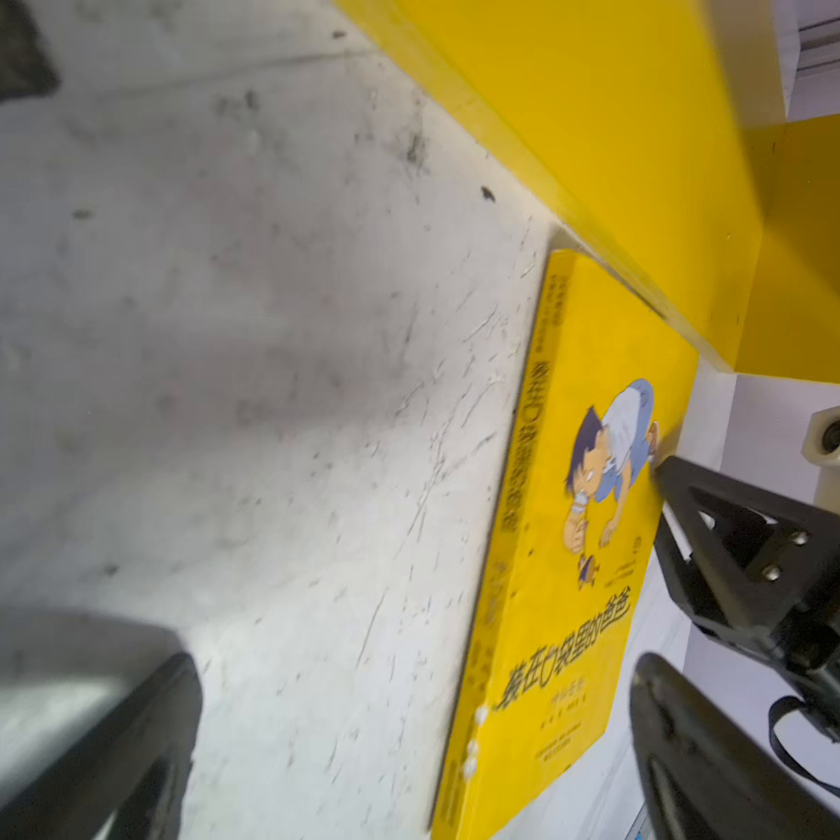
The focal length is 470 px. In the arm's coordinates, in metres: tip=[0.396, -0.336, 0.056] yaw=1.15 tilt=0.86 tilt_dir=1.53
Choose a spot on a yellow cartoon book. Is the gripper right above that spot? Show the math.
Yellow cartoon book: at (608, 380)
Where the gripper would land: (307, 612)
Error right in the picture ≈ 0.139 m
Error up in the picture ≈ 0.045 m
Picture right, in the arm's axes = (cos(yaw), sin(yaw)) = (cos(1.15), sin(1.15)) = (0.408, 0.913)
Picture up, in the arm's axes = (-sin(yaw), cos(yaw)) = (-0.913, 0.408)
Move = error right * picture right + error up * picture up = 0.139 * (0.408, 0.913) + 0.045 * (-0.913, 0.408) = (0.016, 0.145) m
Target = tip + move = (0.396, -0.336) + (0.016, 0.145) = (0.412, -0.191) m
Length of the move = sqrt(0.016^2 + 0.145^2) = 0.146 m
Lined up (within 0.02 m)? 0.146 >= 0.02, so no
